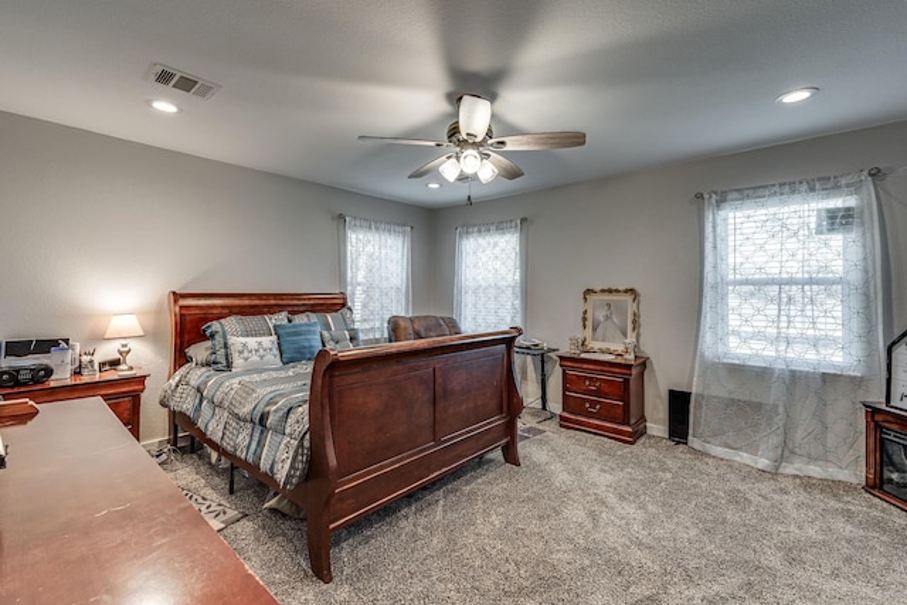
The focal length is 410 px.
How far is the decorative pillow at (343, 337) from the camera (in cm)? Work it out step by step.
Edge pixels: (321, 339), (360, 337)
Physical size: about 36.3 cm
Apparent size = sqrt((360 - 321)^2 + (339 - 337)^2) = 39 px
Depth = focal length * physical size / apparent size = 410 * 36.3 / 39 = 381.6 cm
